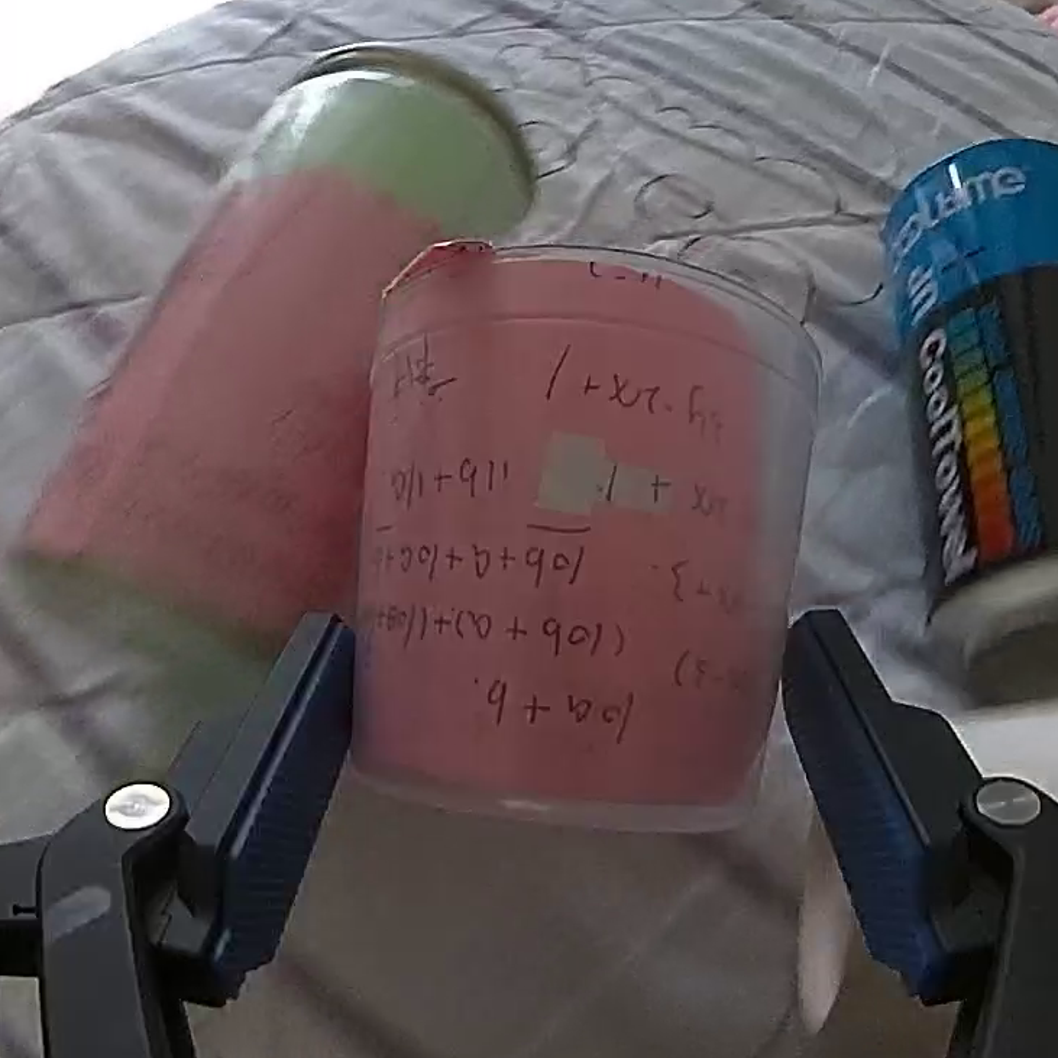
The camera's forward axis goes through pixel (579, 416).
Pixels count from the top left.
What are the camera-frame x, y, z coordinates of the pink cup, in cm? The axes are x right, y down, z forward.
(0.3, 0.4, 10.5)

